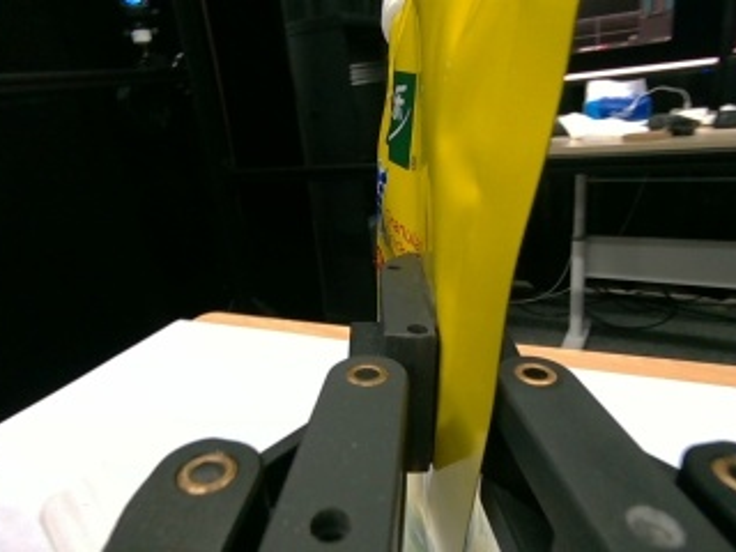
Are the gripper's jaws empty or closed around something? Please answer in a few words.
Closed around something
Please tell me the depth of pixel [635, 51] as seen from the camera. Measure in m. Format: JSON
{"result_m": 1.42}
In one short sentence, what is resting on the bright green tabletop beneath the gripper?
The tabletop beneath the gripper is not bright green; its surface is white with an orange-brown edge.
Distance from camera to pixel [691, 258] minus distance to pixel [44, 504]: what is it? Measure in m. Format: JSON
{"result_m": 1.10}
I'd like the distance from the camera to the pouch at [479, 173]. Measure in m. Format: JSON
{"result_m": 0.06}
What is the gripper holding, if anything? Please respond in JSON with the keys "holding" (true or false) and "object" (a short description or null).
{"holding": true, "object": "yellow plastic pouch"}
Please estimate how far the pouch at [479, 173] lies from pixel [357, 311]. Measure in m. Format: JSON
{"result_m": 1.69}
